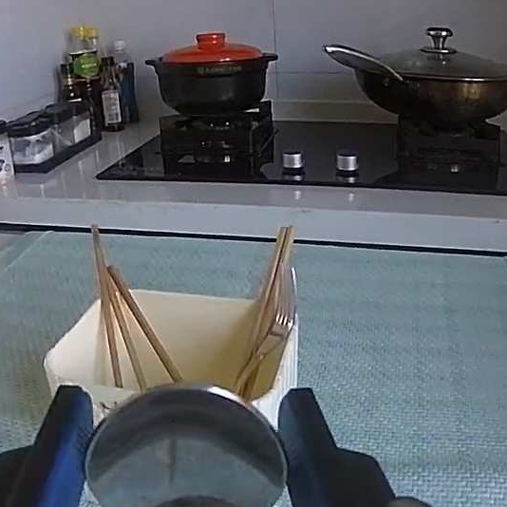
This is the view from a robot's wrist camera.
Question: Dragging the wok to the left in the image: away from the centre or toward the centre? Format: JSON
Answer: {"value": "toward the centre"}

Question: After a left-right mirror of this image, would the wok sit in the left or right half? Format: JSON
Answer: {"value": "left"}

